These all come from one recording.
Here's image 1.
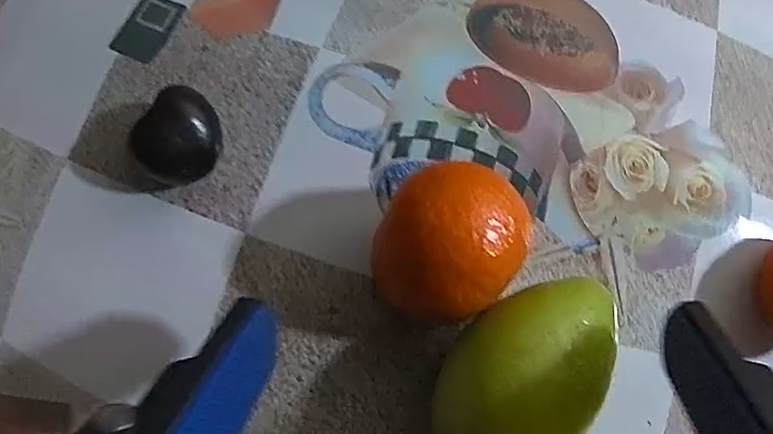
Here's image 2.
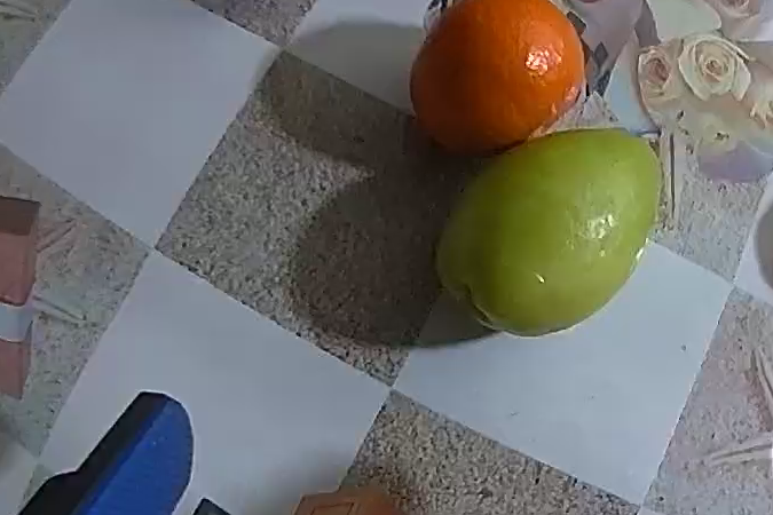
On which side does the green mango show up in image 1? right
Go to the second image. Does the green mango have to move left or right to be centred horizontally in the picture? left
